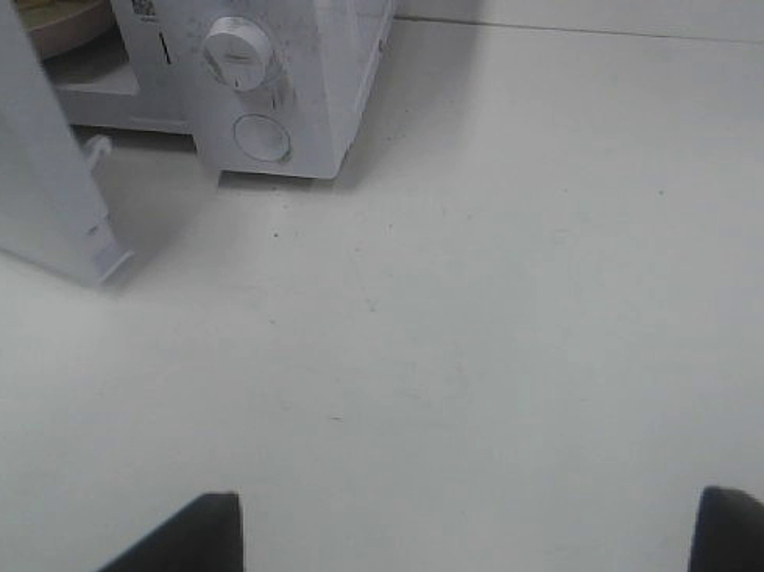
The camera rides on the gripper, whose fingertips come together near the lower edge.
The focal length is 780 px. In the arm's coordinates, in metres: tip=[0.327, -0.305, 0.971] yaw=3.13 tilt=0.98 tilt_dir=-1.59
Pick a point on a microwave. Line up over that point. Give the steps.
Microwave: at (306, 94)
Going straight down, the gripper lands: below the picture
Error right in the picture ≈ -0.087 m
Error up in the picture ≈ 0.353 m
Picture right, in the arm's axes = (cos(yaw), sin(yaw)) = (cos(3.13), sin(3.13)) = (-1.000, 0.012)
Picture up, in the arm's axes = (-sin(yaw), cos(yaw)) = (-0.012, -1.000)
Move = error right × picture right + error up × picture up = -0.087 × (-1.000, 0.012) + 0.353 × (-0.012, -1.000) = (0.083, -0.354) m
Goal = tip + move = (0.327, -0.305) + (0.083, -0.354) = (0.410, -0.659) m
Distance to move = √(0.083² + (-0.354)²) = 0.364 m
Already lined up (within 0.02 m)? 0.364 ≥ 0.02, so no
